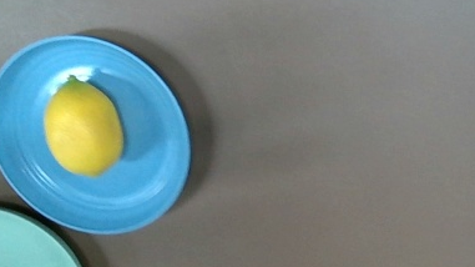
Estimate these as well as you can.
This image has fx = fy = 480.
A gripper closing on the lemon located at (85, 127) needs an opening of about 0.076 metres.
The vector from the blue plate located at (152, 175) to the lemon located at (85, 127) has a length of 0.088 metres.
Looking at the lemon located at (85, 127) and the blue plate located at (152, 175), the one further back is the blue plate.
